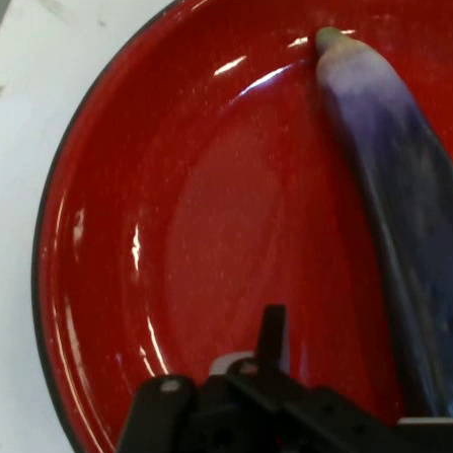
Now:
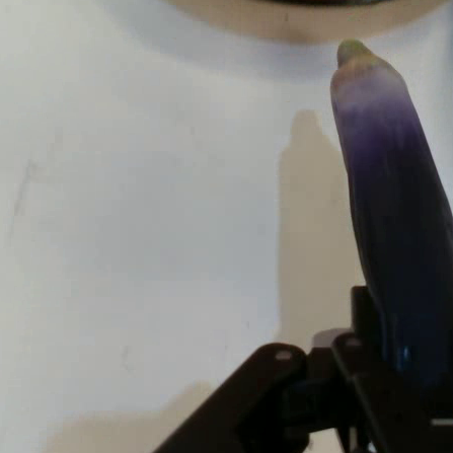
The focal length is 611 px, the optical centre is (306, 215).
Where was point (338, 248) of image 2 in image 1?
out of view
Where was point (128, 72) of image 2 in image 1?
out of view
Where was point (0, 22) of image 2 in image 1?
out of view
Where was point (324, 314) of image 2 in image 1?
out of view
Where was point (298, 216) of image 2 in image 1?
out of view
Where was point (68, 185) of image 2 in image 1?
out of view
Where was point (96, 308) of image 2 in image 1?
out of view
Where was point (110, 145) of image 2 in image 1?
out of view
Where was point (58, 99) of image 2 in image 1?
out of view
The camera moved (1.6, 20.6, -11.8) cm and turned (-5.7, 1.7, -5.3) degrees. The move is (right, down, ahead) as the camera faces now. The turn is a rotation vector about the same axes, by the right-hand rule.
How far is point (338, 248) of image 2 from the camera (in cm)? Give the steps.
Same point in image 1: out of view, so can't triangulate
Depth by eye ≈ 29.6 cm
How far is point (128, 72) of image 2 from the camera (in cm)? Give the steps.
Same point in image 1: out of view, so can't triangulate
Depth by eye ≈ 31.9 cm
